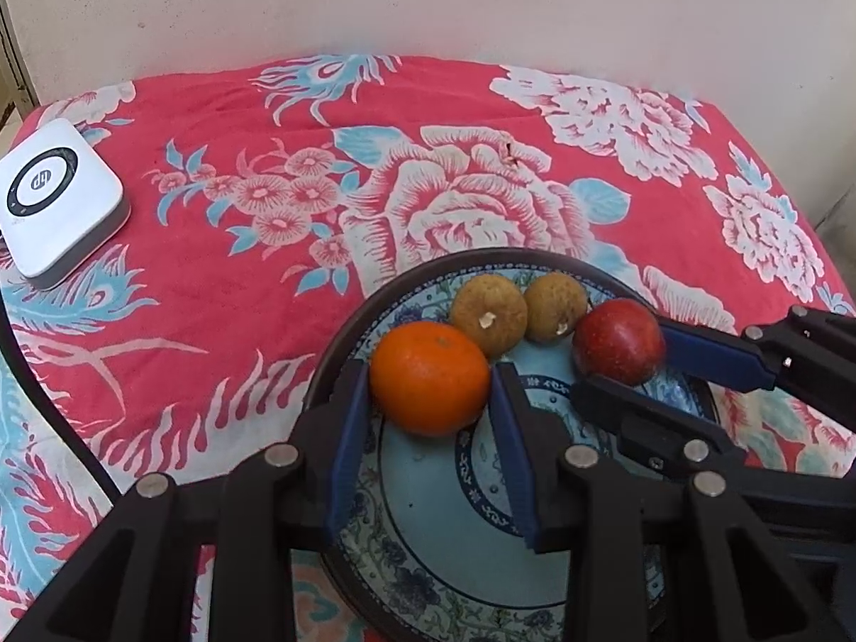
Straight-line distance, the wrinkled red fruit seen at 619,341 to the blue patterned plate seen at 430,559? Roughly is fine. Say it as you would aloud. -> Four inches.
How far back from the lens is the wrinkled red fruit? Roughly is fine. Say it as you would aloud. -> Five inches.
Could you tell me whether the orange would fit into a gap 2.7 inches wide? Write 1 for yes and 0 for no. -> 1
